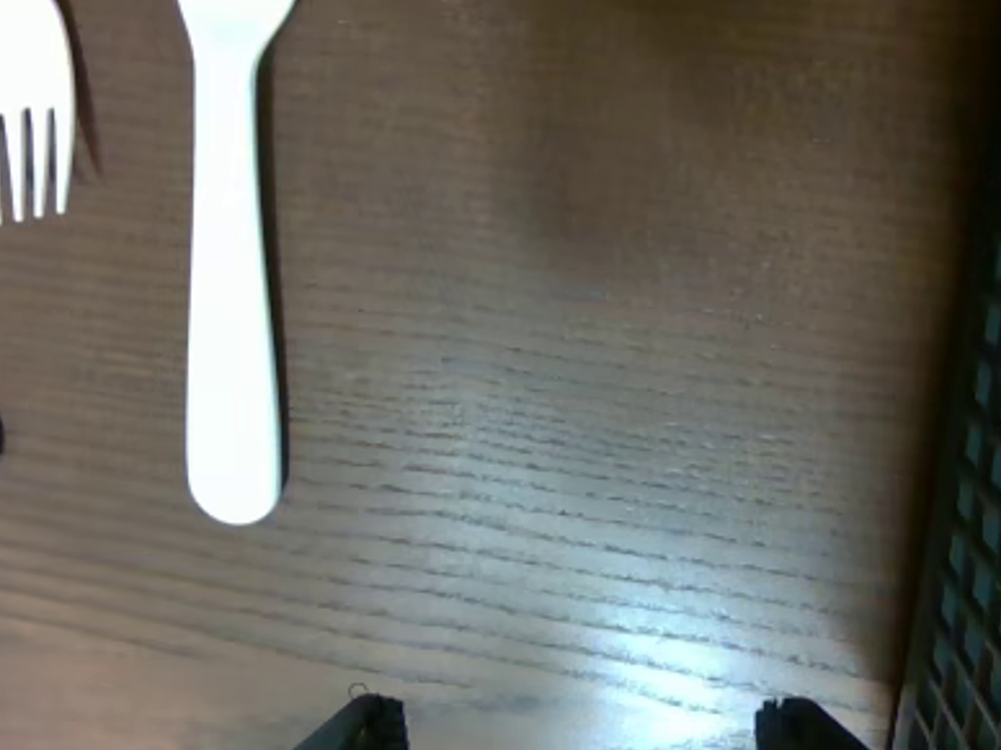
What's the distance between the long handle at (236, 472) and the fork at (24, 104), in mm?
Around 90 mm.

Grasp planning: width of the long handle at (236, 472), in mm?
17 mm

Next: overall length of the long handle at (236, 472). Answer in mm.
I'd put the long handle at (236, 472) at 103 mm.

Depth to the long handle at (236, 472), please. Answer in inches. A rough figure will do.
Its depth is about 8 in.

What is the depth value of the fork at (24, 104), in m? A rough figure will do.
Close to 0.18 m.

